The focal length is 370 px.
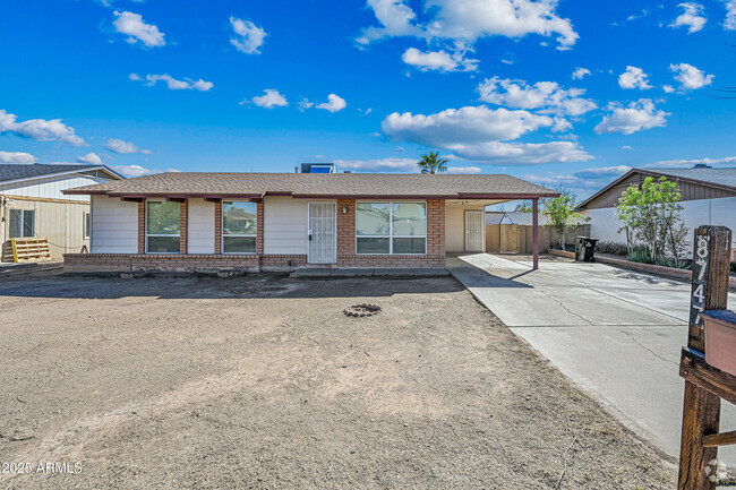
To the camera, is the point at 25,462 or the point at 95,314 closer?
the point at 25,462

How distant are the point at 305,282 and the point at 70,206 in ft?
44.5

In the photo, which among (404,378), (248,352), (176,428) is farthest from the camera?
(248,352)

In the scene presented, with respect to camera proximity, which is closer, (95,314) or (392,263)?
(95,314)

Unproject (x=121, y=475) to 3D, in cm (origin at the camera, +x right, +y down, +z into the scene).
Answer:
(-166, 156, 246)

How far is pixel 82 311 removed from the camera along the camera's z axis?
7.13 m

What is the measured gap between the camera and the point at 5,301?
797 cm

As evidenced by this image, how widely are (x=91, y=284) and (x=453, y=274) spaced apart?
34.2 ft

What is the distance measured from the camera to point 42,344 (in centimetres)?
517

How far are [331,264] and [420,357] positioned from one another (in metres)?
8.08

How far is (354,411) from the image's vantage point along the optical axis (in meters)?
3.34

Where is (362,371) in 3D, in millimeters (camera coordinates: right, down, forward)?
(-59, 1475, 4250)

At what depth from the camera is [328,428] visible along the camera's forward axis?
9.98 ft

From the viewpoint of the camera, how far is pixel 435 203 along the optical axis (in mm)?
12367

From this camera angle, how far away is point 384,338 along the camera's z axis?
5.47 meters

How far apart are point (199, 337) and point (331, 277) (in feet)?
18.6

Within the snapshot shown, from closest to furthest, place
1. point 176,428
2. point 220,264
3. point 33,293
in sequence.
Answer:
point 176,428 → point 33,293 → point 220,264

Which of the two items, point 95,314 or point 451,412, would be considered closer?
point 451,412

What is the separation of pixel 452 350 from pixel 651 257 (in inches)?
477

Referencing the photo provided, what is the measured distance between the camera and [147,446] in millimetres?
2783

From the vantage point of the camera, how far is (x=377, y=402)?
350 centimetres

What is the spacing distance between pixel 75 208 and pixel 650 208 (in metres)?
23.9

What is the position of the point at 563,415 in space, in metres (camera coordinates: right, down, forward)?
(1.71, 1.49, 3.19)
